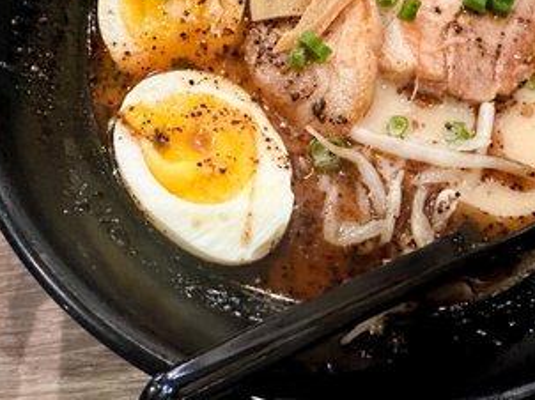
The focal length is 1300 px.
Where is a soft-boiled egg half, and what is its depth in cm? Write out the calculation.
Position in the image: (204, 165)
Endpoints: (142, 80), (268, 252)
Size in pixels = √((268 − 142)² + (252 − 80)²) = 213 px
True size ≈ 6.7 cm
Depth = focal length × true size / size in pixels = 1300 × 6.7 / 213 = 40.9 cm
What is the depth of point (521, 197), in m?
0.433
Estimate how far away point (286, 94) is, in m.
0.433
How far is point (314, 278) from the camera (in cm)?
41.2
